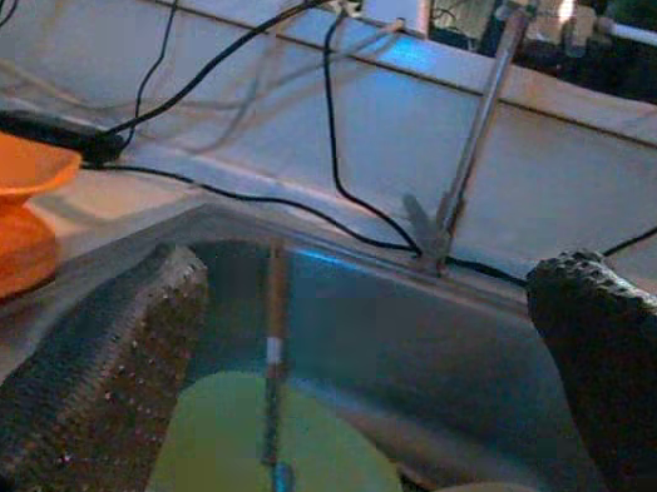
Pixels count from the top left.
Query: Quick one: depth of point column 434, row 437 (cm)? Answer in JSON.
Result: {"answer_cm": 54.7}
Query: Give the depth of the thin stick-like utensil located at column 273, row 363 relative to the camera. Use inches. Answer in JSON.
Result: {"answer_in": 19.8}
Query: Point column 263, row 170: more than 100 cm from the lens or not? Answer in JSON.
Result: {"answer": false}
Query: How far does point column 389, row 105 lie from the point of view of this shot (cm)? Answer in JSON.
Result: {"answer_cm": 57.7}
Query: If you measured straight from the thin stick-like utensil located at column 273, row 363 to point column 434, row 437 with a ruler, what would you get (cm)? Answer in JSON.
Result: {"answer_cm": 19.7}
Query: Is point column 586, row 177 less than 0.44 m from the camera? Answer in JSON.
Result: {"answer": false}
